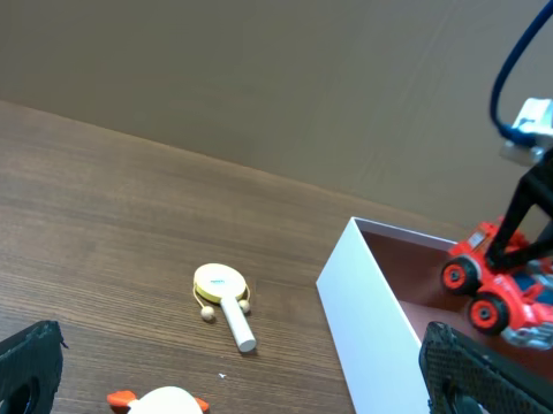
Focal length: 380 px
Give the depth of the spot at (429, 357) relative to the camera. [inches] Approx. 3.7 in
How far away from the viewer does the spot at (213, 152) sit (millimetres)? Approx. 598 mm
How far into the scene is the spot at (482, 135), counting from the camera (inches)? Approx. 24.6 in
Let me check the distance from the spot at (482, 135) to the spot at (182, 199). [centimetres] Approx. 48.6 cm
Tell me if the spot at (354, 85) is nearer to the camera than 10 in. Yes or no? No
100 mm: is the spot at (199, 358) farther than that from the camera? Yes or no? Yes
